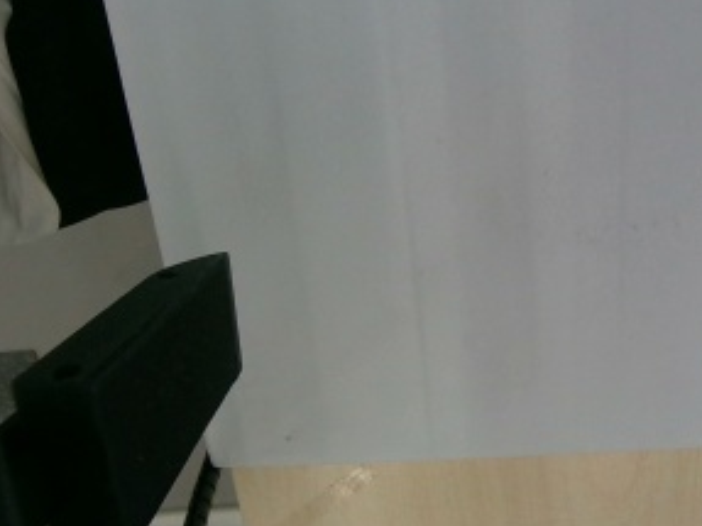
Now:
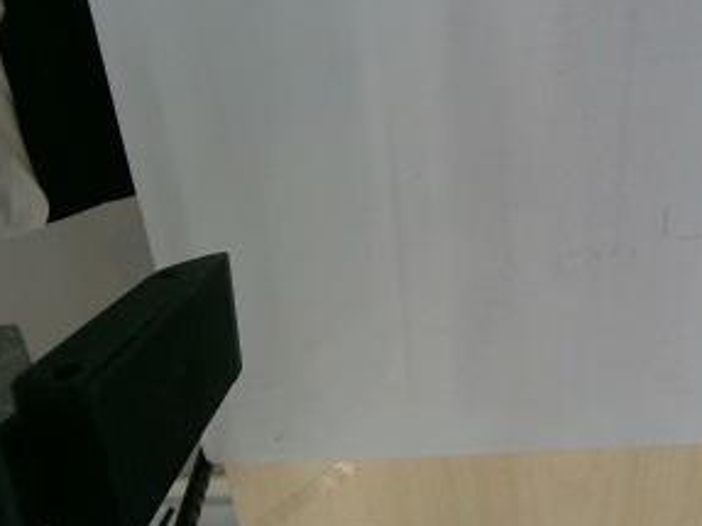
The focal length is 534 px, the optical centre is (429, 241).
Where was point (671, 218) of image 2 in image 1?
out of view
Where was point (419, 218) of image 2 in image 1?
[437, 191]
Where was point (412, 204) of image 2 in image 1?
[429, 175]
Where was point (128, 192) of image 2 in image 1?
[141, 196]
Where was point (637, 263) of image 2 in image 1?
[678, 235]
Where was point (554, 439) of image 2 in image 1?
[591, 438]
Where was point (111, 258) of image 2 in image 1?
[128, 279]
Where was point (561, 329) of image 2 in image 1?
[596, 312]
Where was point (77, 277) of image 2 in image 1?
[94, 300]
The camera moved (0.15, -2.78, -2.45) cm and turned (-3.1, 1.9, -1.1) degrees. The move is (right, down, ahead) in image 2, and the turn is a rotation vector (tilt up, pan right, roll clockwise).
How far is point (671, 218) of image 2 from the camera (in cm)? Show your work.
In image 1: out of view, so can't triangulate
Depth ≈ 29.5 cm
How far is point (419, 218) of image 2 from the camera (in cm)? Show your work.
In image 1: (437, 191)
Lens distortion: small
Corrected for the turn = (437, 191) rotated by (3.1, -1.9, 1.1) degrees = (421, 162)
Disparity in y = 162 - 218 = -56 px
Pixels from centre = 162 - 241 = -79 px
Depth = (focal length * move down - pixels from centre * move ahead) / disparity = (534 * (-2.78) - (-79) * (-2.45)) / (-56) = (-1484.52 - 193.55) / (-56) = -1678.07 / (-56) = 30.0 cm
